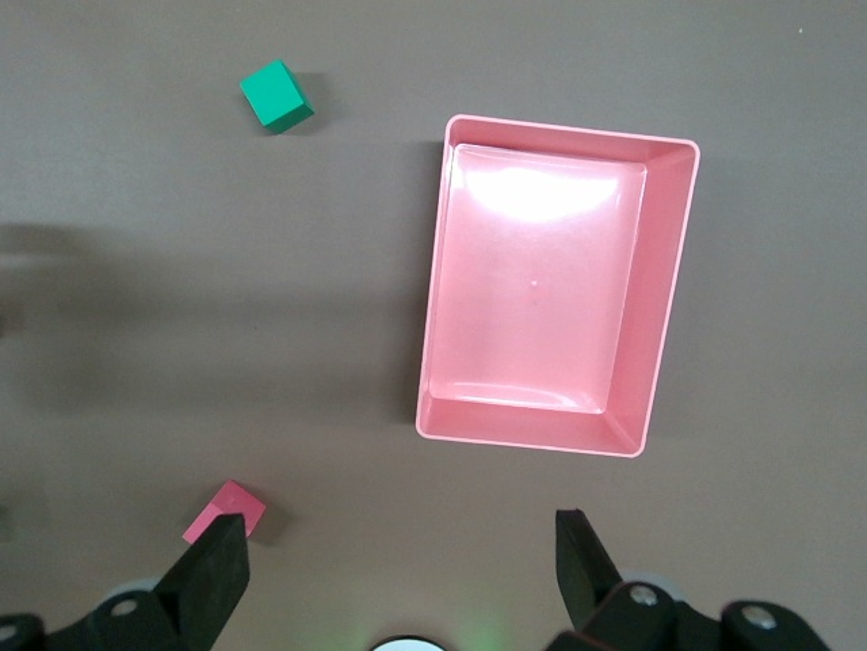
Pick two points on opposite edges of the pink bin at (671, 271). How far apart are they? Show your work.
Actual size ~ 33.2 cm
Edges: (538, 447), (573, 129)
Apparent size = sqrt((573 - 538)**2 + (447 - 129)**2) = 320 px
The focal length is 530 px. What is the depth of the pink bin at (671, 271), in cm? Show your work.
Depth = focal length * actual size / apparent size = 530 * 33.2 / 320 = 55.0 cm
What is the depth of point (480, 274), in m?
0.620
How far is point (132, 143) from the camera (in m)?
0.593
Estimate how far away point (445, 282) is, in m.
0.623
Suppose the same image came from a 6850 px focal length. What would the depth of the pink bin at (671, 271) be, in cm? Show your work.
Depth = focal length * actual size / apparent size = 6850 * 33.2 / 320 = 710.7 cm
